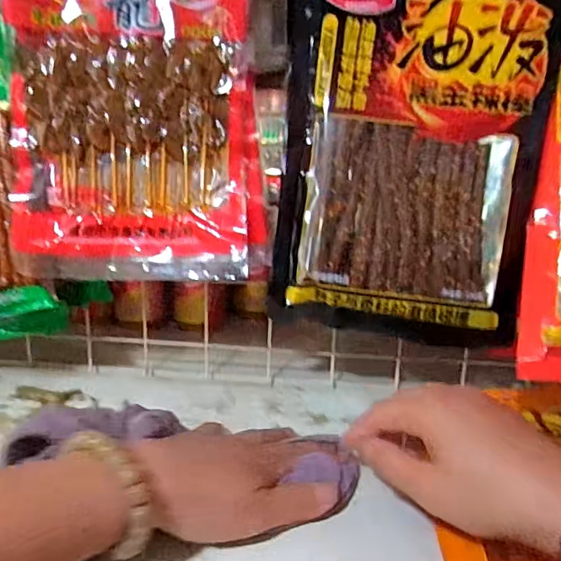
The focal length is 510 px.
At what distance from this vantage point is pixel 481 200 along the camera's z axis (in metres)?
0.396

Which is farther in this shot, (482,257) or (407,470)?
(482,257)

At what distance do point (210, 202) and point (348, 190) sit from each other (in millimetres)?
108

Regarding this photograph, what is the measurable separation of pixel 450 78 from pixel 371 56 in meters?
0.061

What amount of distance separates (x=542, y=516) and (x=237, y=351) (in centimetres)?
37.4

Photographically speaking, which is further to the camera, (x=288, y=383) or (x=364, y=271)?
(x=288, y=383)

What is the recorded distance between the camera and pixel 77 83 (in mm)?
382

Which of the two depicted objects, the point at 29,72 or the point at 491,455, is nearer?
the point at 491,455

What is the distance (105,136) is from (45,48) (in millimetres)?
74

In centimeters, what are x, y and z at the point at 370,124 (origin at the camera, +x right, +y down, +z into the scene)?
(6.7, -11.7, 39.0)

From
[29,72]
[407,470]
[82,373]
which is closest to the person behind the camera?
[407,470]

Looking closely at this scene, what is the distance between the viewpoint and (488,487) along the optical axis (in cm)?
25.1

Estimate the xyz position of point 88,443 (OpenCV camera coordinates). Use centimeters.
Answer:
(-9.5, 8.0, 24.7)

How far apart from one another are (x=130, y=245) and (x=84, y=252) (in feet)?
0.114

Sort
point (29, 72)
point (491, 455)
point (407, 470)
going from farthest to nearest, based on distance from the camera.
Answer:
point (29, 72) → point (407, 470) → point (491, 455)

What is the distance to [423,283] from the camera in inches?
15.57

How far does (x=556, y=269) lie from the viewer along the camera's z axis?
0.385m

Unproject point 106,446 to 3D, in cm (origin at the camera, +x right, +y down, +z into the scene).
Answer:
(-8.6, 8.2, 24.6)

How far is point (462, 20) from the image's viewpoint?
39.2 cm

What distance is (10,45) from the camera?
36.9 centimetres

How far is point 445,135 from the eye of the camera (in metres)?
0.390

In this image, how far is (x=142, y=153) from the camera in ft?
1.295
